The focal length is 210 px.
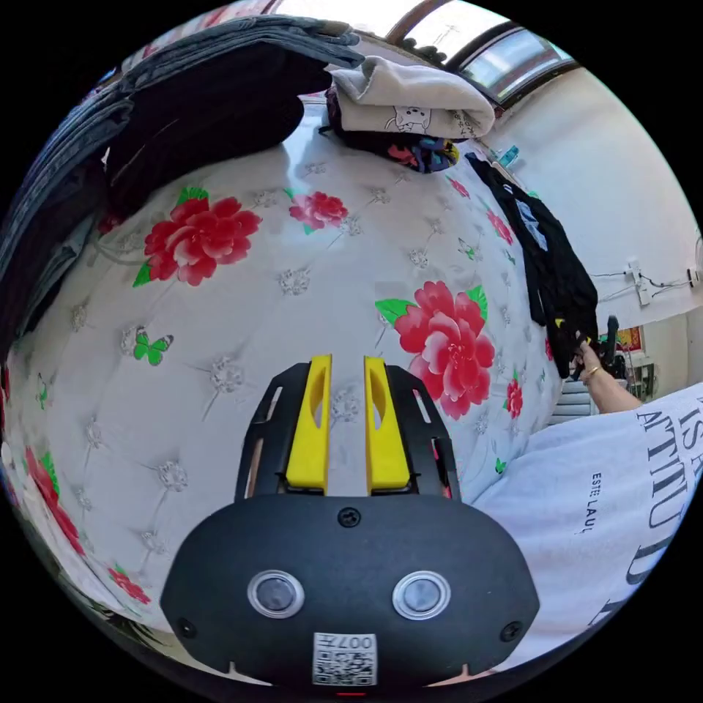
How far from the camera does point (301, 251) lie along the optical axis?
23.9 centimetres

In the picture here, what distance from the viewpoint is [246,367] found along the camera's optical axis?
198 millimetres

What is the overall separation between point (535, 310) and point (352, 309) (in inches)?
20.92

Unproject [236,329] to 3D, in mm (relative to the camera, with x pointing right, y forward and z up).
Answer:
(-129, 199, 30)

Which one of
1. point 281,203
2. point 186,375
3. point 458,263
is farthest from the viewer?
point 458,263

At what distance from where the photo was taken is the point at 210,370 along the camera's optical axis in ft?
0.604

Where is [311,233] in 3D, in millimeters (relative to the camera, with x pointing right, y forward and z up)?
(-60, 247, 168)

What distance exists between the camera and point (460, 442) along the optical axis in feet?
0.900

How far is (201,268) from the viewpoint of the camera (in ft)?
0.626

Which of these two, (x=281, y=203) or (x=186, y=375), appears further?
(x=281, y=203)

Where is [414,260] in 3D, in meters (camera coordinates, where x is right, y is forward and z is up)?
(0.095, 0.302, 0.154)

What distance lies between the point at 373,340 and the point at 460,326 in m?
0.165

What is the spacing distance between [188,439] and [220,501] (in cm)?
7.7

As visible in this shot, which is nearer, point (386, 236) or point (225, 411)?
point (225, 411)

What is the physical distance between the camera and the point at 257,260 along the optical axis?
0.217m

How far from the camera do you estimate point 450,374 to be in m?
0.287

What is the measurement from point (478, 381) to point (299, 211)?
1.257ft

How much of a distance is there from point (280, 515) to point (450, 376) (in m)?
0.291

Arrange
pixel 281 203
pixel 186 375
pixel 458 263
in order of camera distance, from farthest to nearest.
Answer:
pixel 458 263, pixel 281 203, pixel 186 375

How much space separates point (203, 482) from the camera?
6.30 inches

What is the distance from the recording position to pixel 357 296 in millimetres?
255

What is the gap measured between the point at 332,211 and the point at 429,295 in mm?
197

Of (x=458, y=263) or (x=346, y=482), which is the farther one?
(x=458, y=263)
